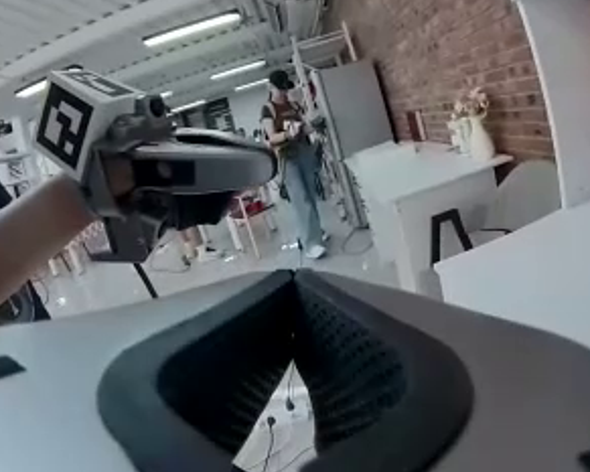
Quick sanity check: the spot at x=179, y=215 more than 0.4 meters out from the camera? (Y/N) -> N
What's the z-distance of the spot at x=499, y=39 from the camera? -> About 0.880 meters
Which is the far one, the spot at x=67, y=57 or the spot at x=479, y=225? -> The spot at x=67, y=57
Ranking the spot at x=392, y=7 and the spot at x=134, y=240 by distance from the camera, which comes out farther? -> The spot at x=392, y=7
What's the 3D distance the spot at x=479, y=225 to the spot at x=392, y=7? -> About 1.565 meters
